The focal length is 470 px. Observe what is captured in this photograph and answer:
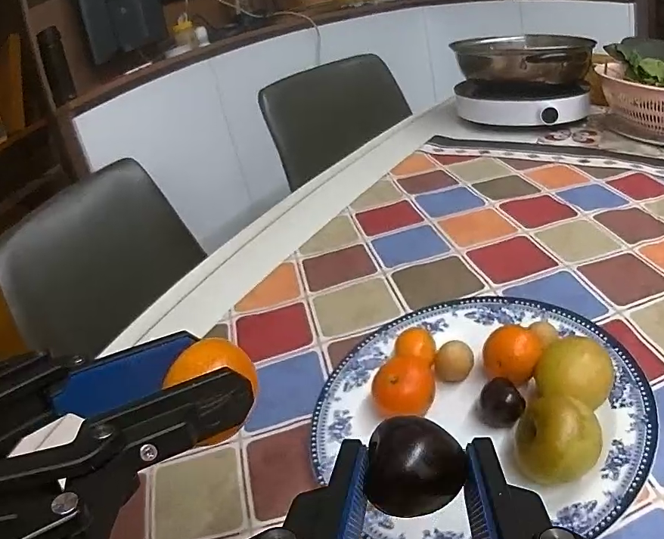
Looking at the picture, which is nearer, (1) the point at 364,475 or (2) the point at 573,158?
(1) the point at 364,475

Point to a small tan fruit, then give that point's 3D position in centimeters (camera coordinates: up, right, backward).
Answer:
[454, 360], at (-5.9, 8.0, -29.3)

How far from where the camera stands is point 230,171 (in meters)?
1.19

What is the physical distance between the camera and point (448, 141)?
72.6 cm

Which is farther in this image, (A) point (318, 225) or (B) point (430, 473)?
(A) point (318, 225)

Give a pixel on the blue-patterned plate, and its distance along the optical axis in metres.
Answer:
(632, 472), 0.193 metres

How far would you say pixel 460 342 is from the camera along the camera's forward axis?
0.982 feet

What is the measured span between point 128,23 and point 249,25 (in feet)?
1.42

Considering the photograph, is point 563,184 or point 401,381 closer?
point 401,381

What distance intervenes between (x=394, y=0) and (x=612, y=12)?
882 mm

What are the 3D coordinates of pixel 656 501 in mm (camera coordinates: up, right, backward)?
(-124, 173, -185)

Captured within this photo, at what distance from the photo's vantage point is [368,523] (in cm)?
22.1

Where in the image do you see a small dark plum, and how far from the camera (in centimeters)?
(501, 402), 25.3 centimeters

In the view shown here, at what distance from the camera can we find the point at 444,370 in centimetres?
29.6

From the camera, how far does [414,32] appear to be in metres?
1.75

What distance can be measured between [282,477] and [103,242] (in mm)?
681

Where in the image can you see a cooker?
(522,91)

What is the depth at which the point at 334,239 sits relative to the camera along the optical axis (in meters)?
0.53

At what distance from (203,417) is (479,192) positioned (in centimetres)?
49.1

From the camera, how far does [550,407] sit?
21.0cm

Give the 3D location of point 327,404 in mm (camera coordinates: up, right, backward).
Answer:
(-89, -5, -302)
